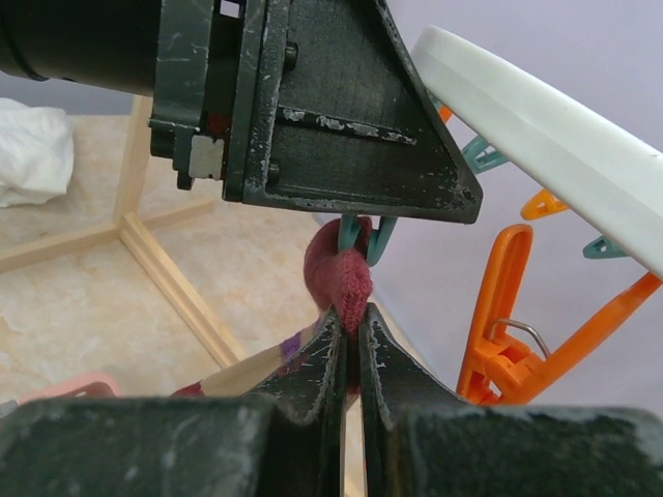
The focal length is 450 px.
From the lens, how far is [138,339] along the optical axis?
51.4 cm

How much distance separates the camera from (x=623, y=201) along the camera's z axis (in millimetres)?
81

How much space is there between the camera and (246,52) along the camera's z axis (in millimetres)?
103

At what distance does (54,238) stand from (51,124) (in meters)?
0.157

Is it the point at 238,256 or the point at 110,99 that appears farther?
the point at 110,99

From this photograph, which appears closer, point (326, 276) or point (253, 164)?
point (253, 164)

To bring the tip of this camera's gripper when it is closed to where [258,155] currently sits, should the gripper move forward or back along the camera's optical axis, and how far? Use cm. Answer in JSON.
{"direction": "back", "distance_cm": 3.8}

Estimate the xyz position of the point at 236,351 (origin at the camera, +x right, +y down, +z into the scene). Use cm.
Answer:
(-10.5, 11.5, 51.0)

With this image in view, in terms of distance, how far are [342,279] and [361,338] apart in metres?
0.025

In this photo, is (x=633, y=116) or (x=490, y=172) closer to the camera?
(x=633, y=116)

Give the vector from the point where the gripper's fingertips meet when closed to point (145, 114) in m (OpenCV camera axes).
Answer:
(-0.192, -0.155, 0.312)

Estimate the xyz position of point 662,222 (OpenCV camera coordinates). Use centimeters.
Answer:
(6.0, -0.5, 7.6)

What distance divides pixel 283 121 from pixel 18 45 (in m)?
0.063

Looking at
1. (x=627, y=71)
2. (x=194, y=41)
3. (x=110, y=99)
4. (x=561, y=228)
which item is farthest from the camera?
(x=110, y=99)

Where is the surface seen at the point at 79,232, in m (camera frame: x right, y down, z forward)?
(-0.292, -0.018, 0.544)

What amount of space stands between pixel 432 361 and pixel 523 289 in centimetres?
19.9

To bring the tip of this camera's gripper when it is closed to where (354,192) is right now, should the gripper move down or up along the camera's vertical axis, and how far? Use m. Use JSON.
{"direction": "up", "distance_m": 0.038}

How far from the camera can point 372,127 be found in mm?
126

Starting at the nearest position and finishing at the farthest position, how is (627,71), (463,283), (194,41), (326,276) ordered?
(194,41), (326,276), (627,71), (463,283)

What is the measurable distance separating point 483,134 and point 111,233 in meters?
0.554

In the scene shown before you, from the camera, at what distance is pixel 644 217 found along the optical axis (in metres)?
0.079

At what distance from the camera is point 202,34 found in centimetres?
9.7

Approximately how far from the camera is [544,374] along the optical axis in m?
0.104

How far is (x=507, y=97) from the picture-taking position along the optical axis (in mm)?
99

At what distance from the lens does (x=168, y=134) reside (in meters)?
0.101

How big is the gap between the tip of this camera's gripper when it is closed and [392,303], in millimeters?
600

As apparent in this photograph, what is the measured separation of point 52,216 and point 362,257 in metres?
0.545
